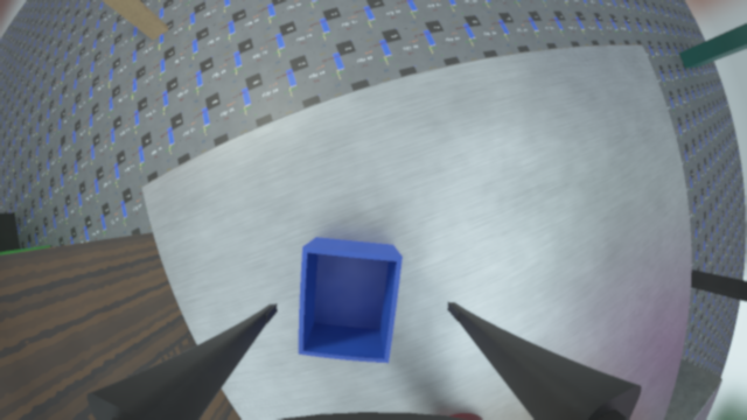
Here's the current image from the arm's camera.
Camera view: the bin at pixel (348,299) left or right of the gripper? Answer: Left, that's it.
If the end effector should aim straight at pixel (535,300), what in-plane move is needed? Answer: Move 7.7 in to the right and 1.8 in down.
vertical distance from gripper axis to pixel (312,147) (end-effector frame)? Answer: Move 4.7 in up.
Looking at the wrist camera feed, what's the up/down separation between pixel (538,212) and the gripper's pointing line? Answer: I'd say 2.2 in up.
I'd like the distance from the camera to the bin. Answer: 10.4 in, roughly.
Test item: indicate whether pixel (538,212) is located left or right of the gripper. Answer: I'd say right.
